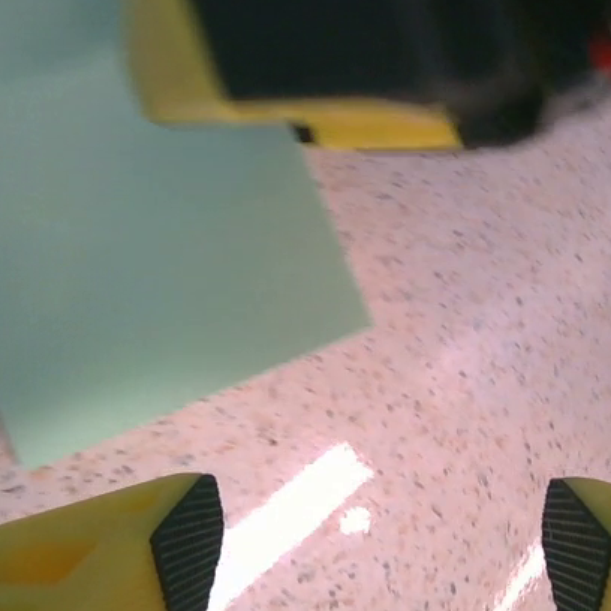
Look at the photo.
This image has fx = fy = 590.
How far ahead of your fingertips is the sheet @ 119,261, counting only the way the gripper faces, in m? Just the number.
0.079
